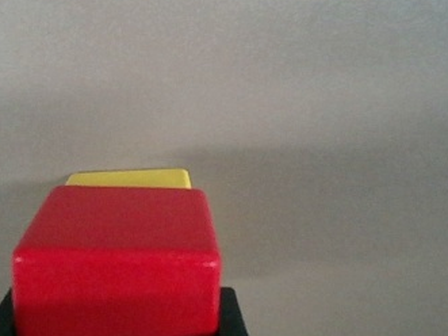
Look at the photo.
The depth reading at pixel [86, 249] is 0.123 meters.
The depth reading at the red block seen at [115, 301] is 0.125 meters.
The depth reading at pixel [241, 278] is 0.241 meters.
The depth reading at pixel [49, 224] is 0.134 meters.
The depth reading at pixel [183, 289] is 0.126 meters.
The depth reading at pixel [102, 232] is 0.132 meters.
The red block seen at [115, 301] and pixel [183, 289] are 0.016 meters apart.
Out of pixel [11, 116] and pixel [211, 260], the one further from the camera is pixel [11, 116].
